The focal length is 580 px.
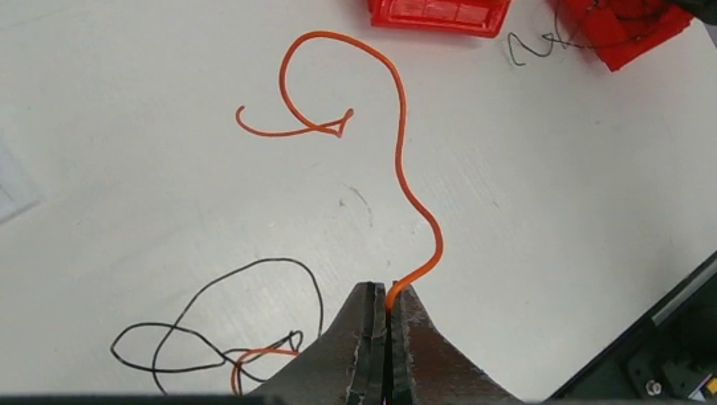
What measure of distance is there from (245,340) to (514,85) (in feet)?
1.088

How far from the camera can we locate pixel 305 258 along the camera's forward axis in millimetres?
438

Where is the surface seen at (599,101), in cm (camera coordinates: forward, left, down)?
(56.6, -24.2, -10.2)

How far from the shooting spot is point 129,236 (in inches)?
15.88

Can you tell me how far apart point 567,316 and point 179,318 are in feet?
1.078

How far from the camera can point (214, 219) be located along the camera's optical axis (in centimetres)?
42.4

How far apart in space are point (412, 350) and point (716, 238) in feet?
2.016

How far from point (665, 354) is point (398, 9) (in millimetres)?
401

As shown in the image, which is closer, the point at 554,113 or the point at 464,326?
the point at 464,326

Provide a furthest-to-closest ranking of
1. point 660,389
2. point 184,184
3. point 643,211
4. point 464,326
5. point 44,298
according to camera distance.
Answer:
point 643,211 → point 660,389 → point 464,326 → point 184,184 → point 44,298

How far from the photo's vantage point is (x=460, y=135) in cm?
50.5

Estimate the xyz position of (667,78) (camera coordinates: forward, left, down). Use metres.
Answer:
(0.605, -0.335, -0.135)

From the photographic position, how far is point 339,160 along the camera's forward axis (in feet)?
1.522

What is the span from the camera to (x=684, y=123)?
60.0cm

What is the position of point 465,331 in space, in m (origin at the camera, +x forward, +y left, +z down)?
(0.468, -0.089, 0.107)

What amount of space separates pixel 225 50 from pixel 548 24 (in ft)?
1.035

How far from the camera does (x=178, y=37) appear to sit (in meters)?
0.443

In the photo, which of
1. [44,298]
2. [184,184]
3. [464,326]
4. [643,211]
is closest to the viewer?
[44,298]

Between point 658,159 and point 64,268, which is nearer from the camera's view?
point 64,268

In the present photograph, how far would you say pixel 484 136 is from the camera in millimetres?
513

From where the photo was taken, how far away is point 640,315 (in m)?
0.530

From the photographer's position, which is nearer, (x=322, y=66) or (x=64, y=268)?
(x=64, y=268)

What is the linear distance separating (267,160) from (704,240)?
45.8 centimetres
